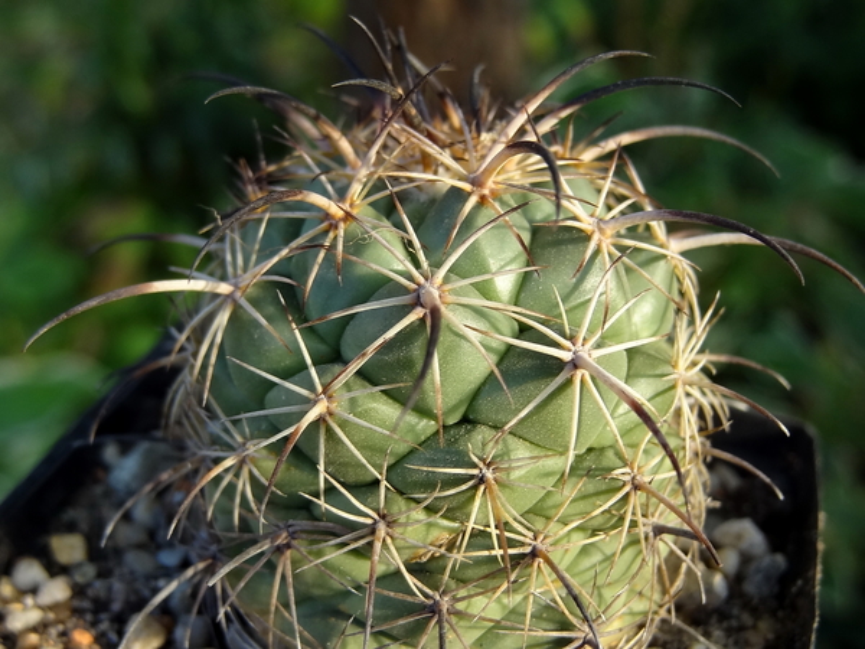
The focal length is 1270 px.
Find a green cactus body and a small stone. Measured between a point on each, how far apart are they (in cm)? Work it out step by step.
Green cactus body: at (450, 393), depth ≈ 11.8 cm
Small stone: at (741, 537), depth ≈ 15.0 cm
Difference in the image plane ≈ 3.9 cm
Depth difference = 15.0 − 11.8 = 3.2 cm
Total distance = √(difference in the image plane² + depth difference²) = √(3.9² + 3.2²) = 5.0 cm
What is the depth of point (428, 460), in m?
0.12
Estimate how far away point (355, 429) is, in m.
0.12
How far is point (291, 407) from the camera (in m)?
0.12
